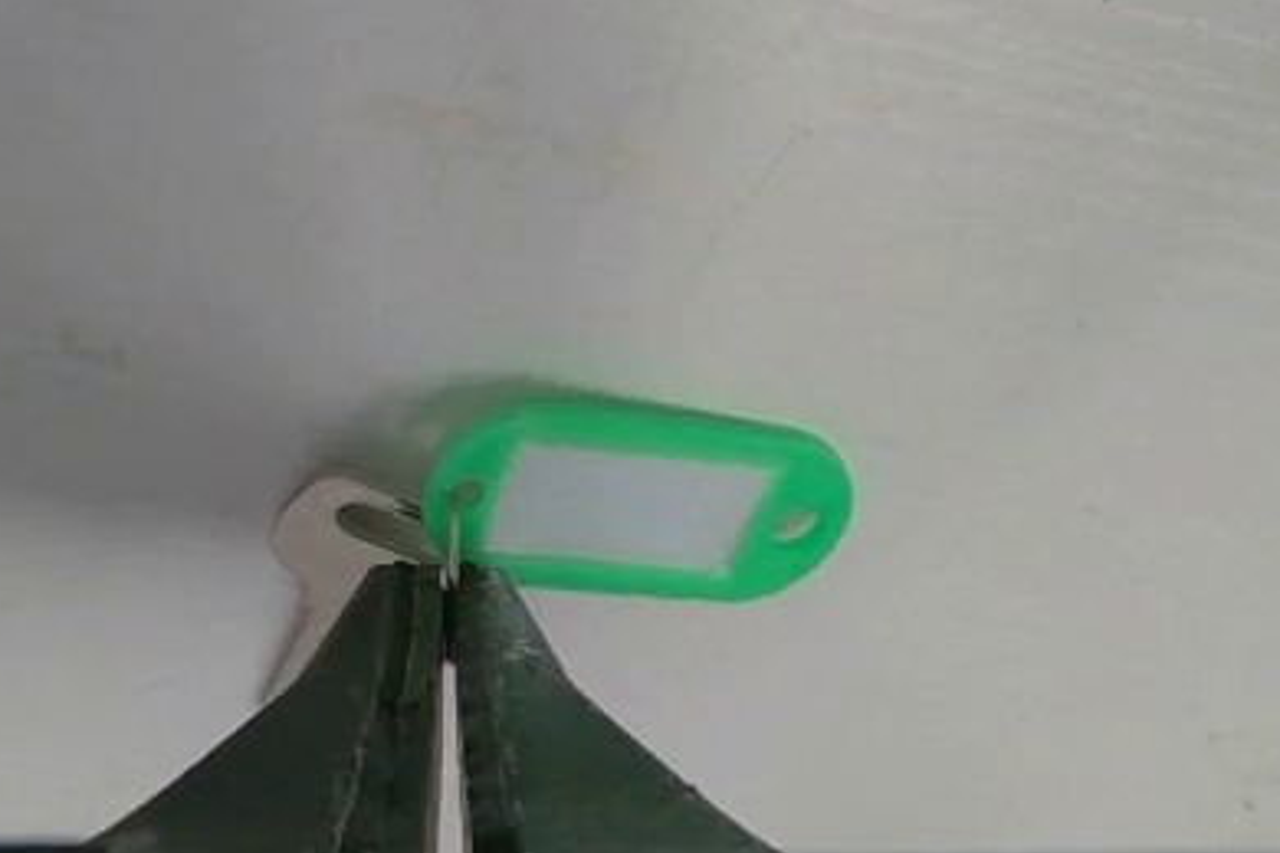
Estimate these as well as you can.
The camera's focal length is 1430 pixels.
To push the key seen at [346, 529] toward the green plastic tag seen at [605, 497], should I put my hand on the left or right side of the key seen at [346, 529], as seen from the camera?
Left
Which way could the key seen at [346, 529] slide in the image and risk hitting the green plastic tag seen at [605, 497], left or right?
Right
